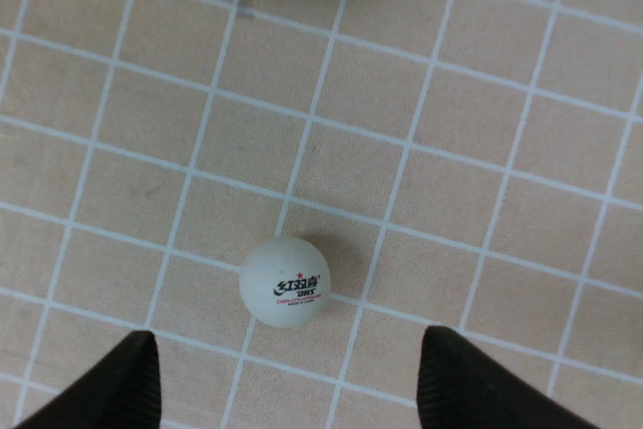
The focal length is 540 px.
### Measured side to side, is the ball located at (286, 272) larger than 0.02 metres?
Yes

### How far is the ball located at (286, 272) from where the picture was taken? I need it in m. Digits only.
0.218

